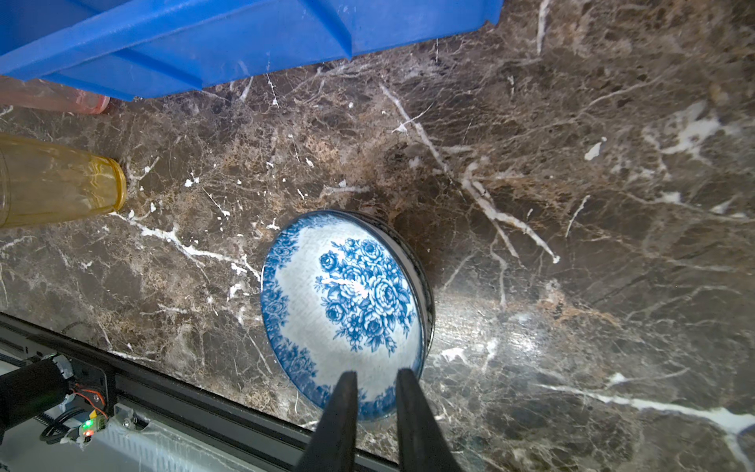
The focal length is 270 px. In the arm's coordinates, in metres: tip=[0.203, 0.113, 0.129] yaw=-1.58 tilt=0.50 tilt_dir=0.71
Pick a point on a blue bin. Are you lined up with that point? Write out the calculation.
Blue bin: pixel (108, 48)
Where the gripper would land: (426, 287)
Error right in the image ≈ -0.181 m
Error up in the image ≈ 0.149 m
Image right, in the arm's axes = (cos(yaw), sin(yaw)) = (cos(-1.58), sin(-1.58)) = (-0.009, -1.000)
Image up, in the arm's axes = (-sin(yaw), cos(yaw)) = (1.000, -0.009)
Move = error right · image right + error up · image up = -0.181 · (-0.009, -1.000) + 0.149 · (1.000, -0.009) = (0.151, 0.180) m
New position = tip + move = (0.203, 0.113) + (0.151, 0.180) = (0.354, 0.293) m
Length of the move = √(0.151² + 0.180²) = 0.235 m
Lined up (within 0.02 m)? 0.235 ≥ 0.02, so no
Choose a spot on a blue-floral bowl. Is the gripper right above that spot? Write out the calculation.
Blue-floral bowl: pixel (347, 295)
Where the gripper would land: (426, 287)
Error right in the image ≈ -0.055 m
Error up in the image ≈ -0.005 m
Image right, in the arm's axes = (cos(yaw), sin(yaw)) = (cos(-1.58), sin(-1.58)) = (-0.009, -1.000)
Image up, in the arm's axes = (-sin(yaw), cos(yaw)) = (1.000, -0.009)
Move = error right · image right + error up · image up = -0.055 · (-0.009, -1.000) + (-0.005) · (1.000, -0.009) = (-0.005, 0.055) m
New position = tip + move = (0.203, 0.113) + (-0.005, 0.055) = (0.198, 0.168) m
Length of the move = √((-0.005)² + 0.055²) = 0.055 m
Lined up (within 0.02 m)? 0.055 ≥ 0.02, so no
